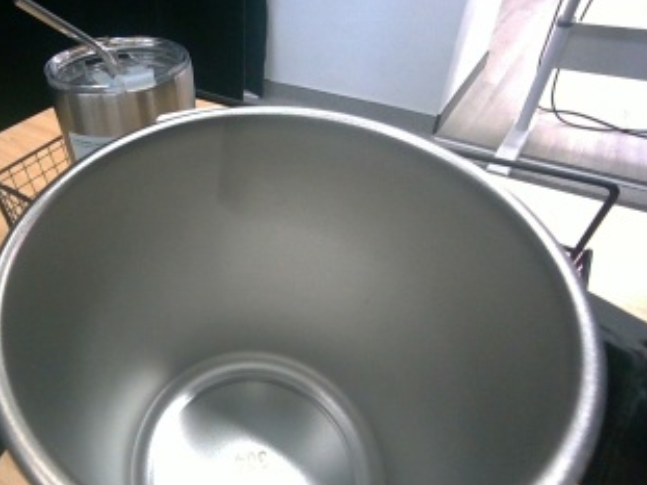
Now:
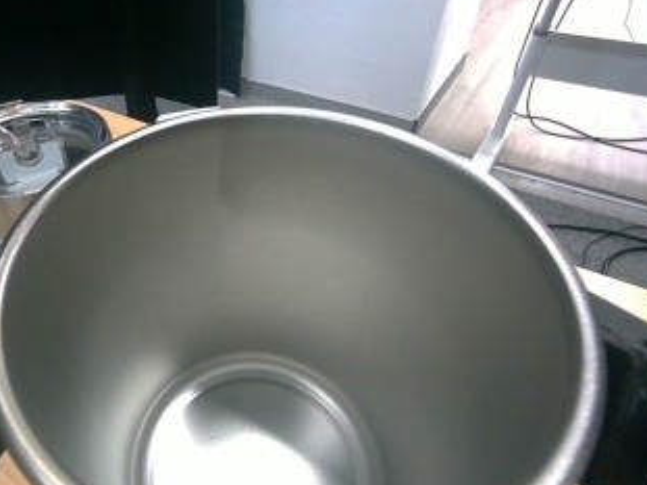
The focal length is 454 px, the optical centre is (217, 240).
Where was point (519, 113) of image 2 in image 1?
[543, 107]
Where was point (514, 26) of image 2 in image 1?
[537, 24]
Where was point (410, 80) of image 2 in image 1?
[433, 75]
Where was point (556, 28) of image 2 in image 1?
[580, 18]
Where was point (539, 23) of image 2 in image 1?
[563, 15]
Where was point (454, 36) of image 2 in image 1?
[476, 34]
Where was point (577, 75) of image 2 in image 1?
[603, 66]
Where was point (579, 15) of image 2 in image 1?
[604, 6]
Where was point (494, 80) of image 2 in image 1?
[517, 77]
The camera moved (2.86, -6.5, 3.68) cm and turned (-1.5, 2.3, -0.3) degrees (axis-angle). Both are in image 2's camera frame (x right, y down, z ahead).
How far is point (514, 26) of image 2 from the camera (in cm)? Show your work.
Same point in image 1: (537, 24)
Lens distortion: small
Corrected for the turn = (537, 24) rotated by (1.5, -2.3, 0.3) degrees = (515, 17)
Disparity in y = 17 - 26 = -9 px, too small to triangulate
Depth ~ 258.7 cm
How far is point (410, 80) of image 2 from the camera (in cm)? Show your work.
Same point in image 1: (433, 75)
Lens distortion: small
Corrected for the turn = (433, 75) rotated by (1.5, -2.3, 0.3) degrees = (414, 66)
Disparity in y = 66 - 80 = -14 px
Pixels from centre = 66 - 240 = -174 px
Depth = (focal length * move down - pixels from centre * move ahead) / disparity = (454 * (-6.5) - (-174) * 3.68) / (-14) = (-2951 - (-640.32)) / (-14) = -2310.68 / (-14) = 165.0 cm
